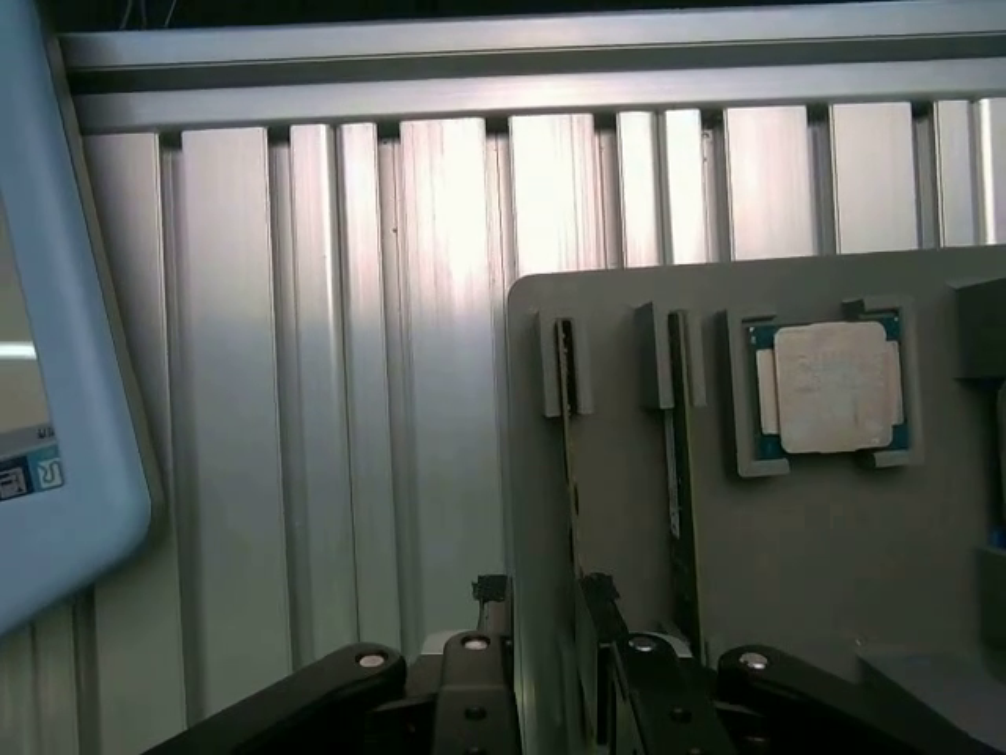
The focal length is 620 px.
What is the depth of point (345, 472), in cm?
22.4
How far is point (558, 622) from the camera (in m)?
0.218
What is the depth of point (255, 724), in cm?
8.0
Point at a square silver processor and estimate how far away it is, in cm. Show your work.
Location: (837, 378)
Opposite edges: (759, 393), (900, 382)
Size in pixels = √((900 − 759)² + (393 − 382)²) = 141 px
Real size ≈ 4.8 cm
Distance from the camera = focal length × real size / size in pixels = 620 × 4.8 / 141 = 21.1 cm
